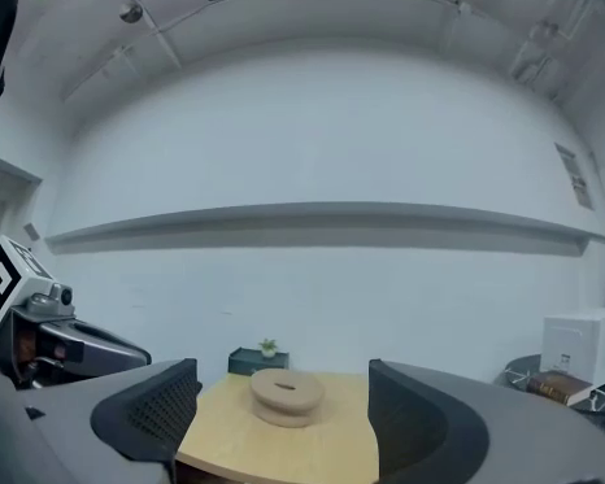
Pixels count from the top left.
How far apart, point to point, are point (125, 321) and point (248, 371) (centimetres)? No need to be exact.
94 cm
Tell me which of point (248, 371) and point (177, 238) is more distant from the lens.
point (177, 238)
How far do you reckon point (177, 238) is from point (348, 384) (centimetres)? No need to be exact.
117 cm
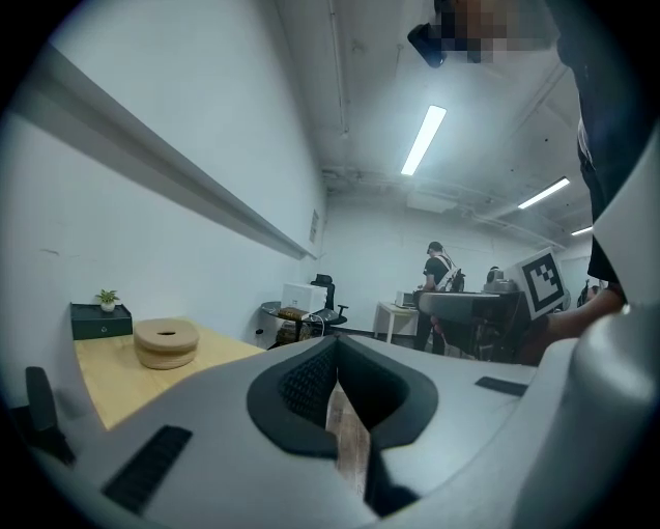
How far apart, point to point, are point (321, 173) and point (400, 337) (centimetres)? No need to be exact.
374 cm
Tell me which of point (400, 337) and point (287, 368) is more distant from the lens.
point (400, 337)
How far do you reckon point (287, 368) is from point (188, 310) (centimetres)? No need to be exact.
107 cm
